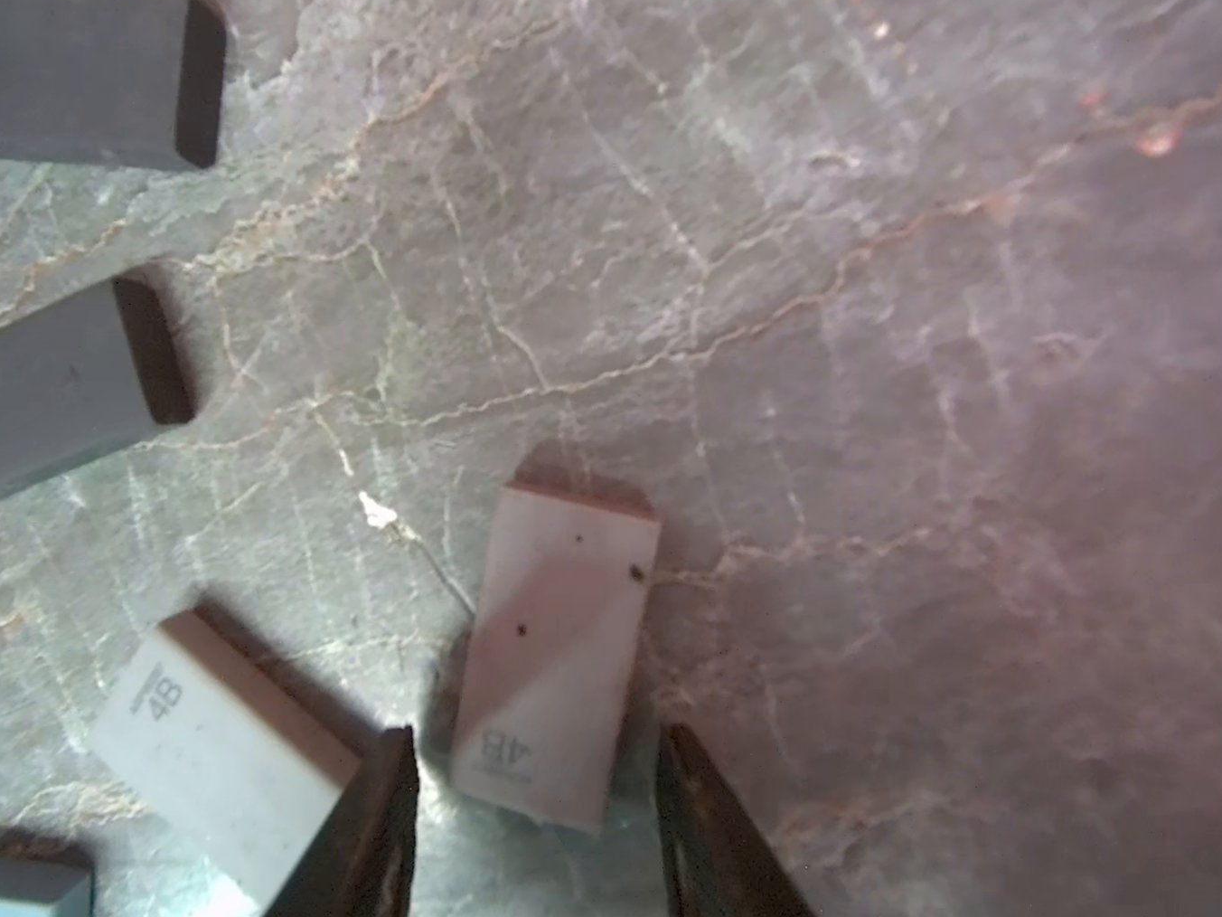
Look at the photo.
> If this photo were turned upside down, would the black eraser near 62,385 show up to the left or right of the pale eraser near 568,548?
right
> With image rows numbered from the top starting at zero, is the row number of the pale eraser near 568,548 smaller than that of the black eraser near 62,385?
no
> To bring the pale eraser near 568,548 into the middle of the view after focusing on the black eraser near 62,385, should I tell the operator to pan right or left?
right
